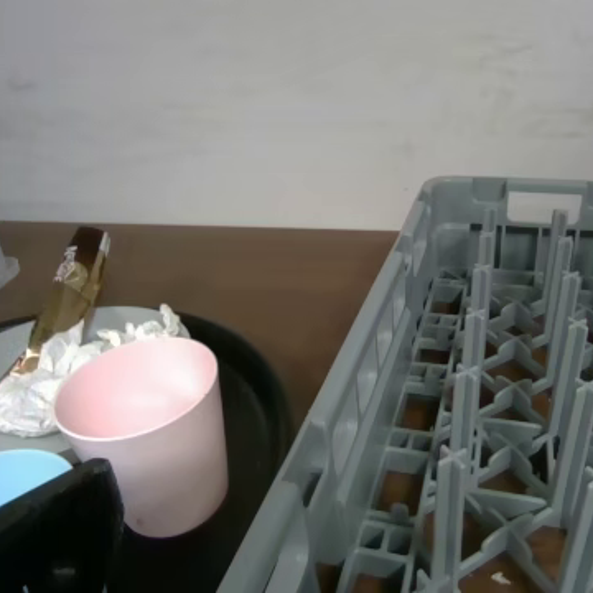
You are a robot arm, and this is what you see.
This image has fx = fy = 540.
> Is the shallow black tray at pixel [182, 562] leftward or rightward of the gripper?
Left.
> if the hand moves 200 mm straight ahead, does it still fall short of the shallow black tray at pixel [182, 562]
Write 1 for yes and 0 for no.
0
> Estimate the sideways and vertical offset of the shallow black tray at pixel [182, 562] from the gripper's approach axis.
Left 96 mm; down 165 mm.
